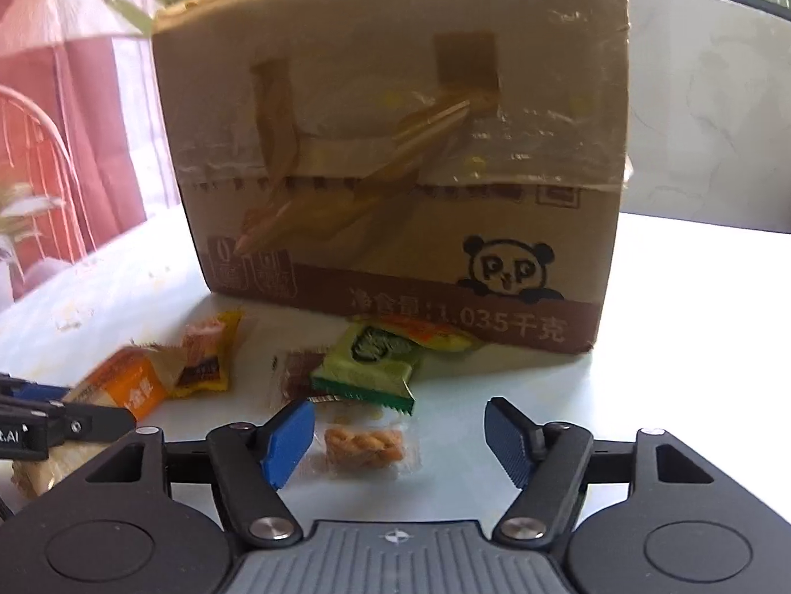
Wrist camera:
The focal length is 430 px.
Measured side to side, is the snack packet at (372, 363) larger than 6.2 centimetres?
no
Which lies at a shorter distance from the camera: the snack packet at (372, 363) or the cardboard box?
From the camera's viewpoint, the closer of the snack packet at (372, 363) and the cardboard box is the cardboard box.
